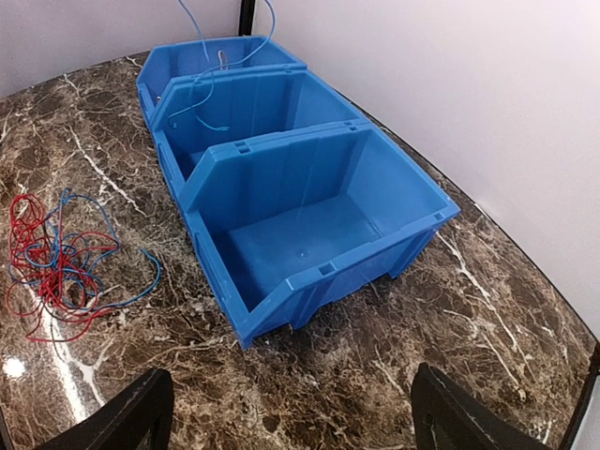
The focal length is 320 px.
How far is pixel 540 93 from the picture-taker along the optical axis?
0.35m

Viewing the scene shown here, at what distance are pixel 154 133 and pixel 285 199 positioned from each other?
0.19 m

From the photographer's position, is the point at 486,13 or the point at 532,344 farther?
the point at 486,13

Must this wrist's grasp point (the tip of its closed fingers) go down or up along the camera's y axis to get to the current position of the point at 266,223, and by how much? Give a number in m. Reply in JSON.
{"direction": "up", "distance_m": 0.054}

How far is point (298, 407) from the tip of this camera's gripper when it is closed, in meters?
0.20

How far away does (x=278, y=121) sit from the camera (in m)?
0.48

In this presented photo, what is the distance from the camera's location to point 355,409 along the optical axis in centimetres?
26.6

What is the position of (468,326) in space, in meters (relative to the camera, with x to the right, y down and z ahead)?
(0.217, 0.124, 0.340)

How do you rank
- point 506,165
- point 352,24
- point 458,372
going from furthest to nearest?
1. point 352,24
2. point 506,165
3. point 458,372

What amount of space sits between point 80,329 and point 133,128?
336 millimetres

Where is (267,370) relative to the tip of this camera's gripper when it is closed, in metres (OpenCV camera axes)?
(-0.022, 0.083, 0.186)

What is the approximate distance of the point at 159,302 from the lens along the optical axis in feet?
0.99

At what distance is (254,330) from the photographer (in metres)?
0.24

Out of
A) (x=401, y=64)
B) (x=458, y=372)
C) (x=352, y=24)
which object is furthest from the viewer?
(x=352, y=24)

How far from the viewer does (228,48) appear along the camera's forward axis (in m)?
0.49

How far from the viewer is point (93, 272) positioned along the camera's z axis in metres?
0.30

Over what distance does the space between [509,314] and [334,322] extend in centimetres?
25.9

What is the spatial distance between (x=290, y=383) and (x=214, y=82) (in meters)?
0.36

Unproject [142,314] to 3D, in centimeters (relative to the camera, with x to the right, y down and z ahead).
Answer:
(-14.9, 8.9, 29.0)

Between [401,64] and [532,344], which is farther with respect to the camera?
[401,64]

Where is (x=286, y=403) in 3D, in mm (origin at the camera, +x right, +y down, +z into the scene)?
(-4, 161, 262)

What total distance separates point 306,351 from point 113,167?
35.5 cm

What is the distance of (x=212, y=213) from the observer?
33.0 centimetres

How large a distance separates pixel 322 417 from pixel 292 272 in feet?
0.51

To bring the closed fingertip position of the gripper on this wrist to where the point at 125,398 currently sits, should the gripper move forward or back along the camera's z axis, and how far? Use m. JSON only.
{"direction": "back", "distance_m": 0.026}

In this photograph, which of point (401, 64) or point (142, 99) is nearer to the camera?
point (142, 99)

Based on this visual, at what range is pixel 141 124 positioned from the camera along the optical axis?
1.565ft
